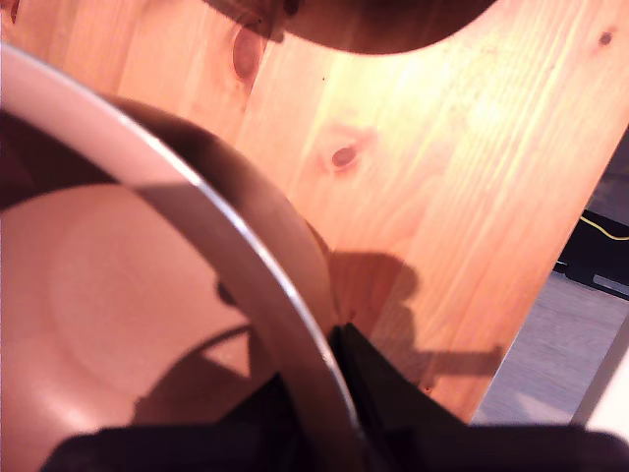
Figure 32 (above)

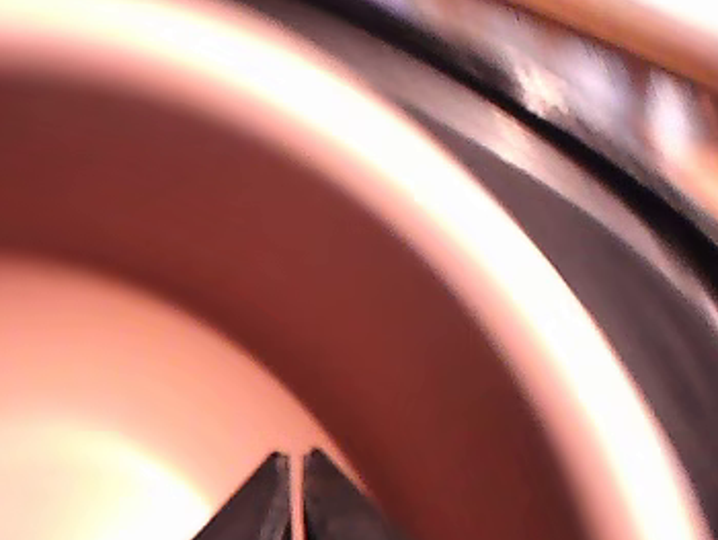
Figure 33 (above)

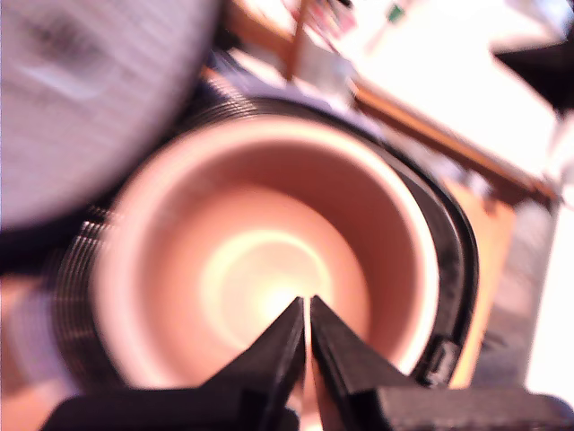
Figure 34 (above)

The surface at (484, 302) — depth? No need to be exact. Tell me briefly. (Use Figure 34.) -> 0.44 metres from the camera.
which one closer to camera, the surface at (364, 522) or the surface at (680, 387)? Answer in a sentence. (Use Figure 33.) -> Pretty sure it's the surface at (364, 522).
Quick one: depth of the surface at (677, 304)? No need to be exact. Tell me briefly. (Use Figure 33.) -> Roughly 0.15 metres.
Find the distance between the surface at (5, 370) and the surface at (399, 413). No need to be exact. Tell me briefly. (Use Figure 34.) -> Looks like 0.33 metres.
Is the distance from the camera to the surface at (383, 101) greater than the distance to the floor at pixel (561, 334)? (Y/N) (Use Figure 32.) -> N
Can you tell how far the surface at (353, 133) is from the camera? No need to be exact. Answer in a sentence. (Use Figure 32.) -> I'd say 0.30 metres.
